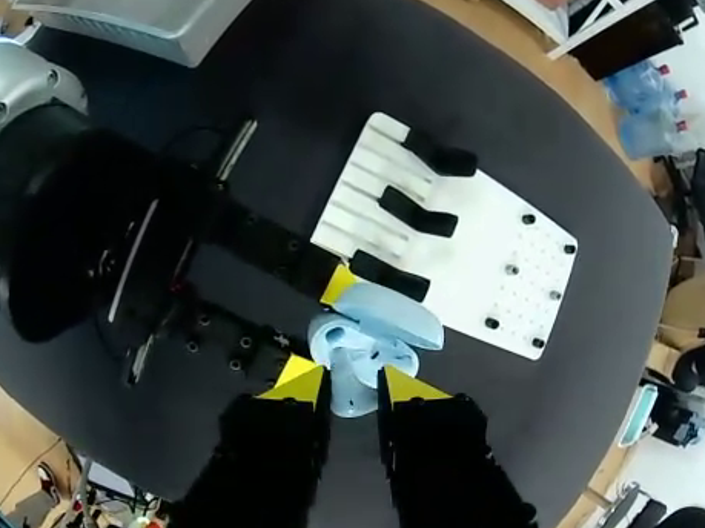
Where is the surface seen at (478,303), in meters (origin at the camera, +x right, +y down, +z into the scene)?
(0.127, 0.041, 0.311)

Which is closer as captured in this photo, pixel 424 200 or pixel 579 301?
pixel 424 200

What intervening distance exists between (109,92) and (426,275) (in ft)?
1.245

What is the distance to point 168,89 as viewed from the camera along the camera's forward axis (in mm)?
248

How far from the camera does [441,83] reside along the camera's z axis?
303mm

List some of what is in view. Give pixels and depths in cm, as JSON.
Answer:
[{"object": "open case", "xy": [370, 330], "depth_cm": 13.1}]

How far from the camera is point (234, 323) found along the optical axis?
12.9cm

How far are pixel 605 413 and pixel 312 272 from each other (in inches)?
22.97

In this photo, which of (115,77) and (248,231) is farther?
(115,77)

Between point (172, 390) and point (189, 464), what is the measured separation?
0.091m

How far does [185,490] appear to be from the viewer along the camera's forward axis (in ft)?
0.864

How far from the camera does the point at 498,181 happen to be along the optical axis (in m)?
0.318

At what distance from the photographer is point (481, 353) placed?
32.2 centimetres

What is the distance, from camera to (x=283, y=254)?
0.424 feet

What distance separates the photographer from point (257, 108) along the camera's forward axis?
268 millimetres

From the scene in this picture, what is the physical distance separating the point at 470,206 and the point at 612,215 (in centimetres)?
27.1

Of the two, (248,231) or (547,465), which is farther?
(547,465)

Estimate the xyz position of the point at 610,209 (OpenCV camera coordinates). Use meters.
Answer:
(0.377, -0.077, 0.361)
